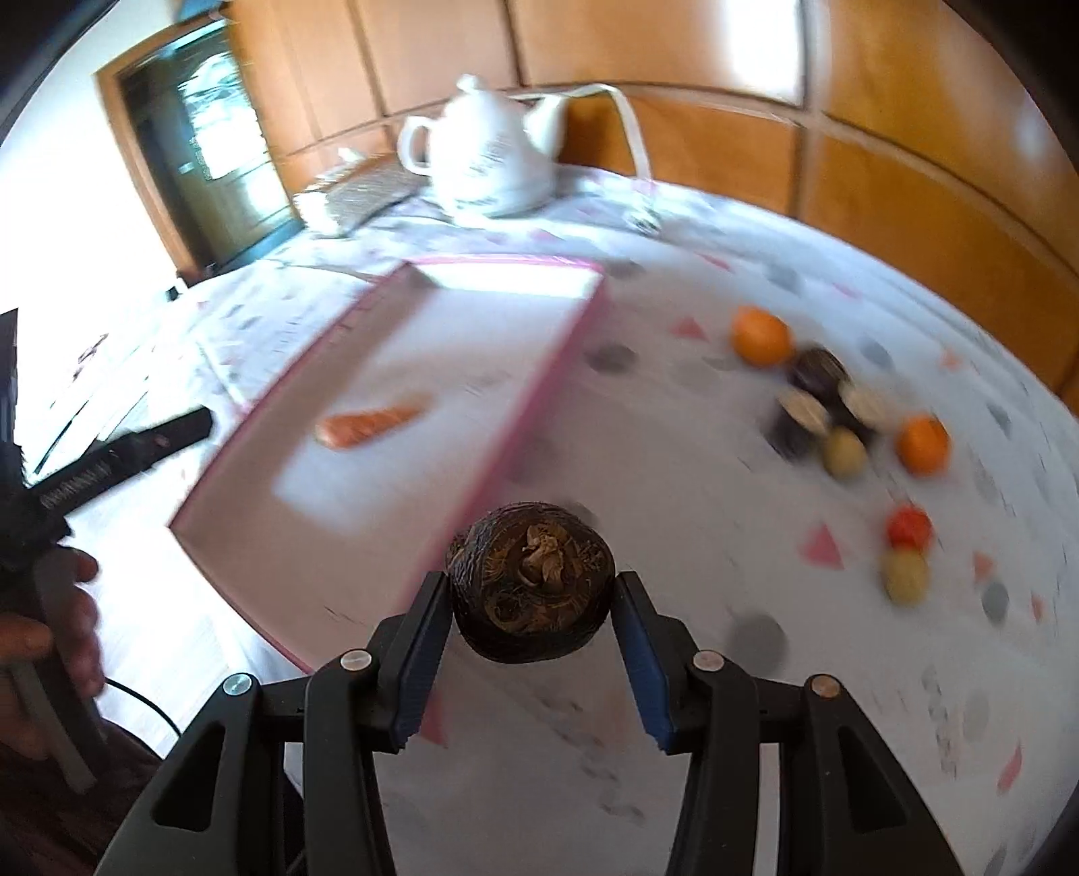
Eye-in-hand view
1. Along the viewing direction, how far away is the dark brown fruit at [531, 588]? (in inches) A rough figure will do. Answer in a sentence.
From the lens, the dark brown fruit at [531, 588] is about 4 inches away.
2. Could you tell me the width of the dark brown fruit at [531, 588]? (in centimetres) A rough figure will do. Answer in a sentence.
Side to side, the width of the dark brown fruit at [531, 588] is about 5 centimetres.
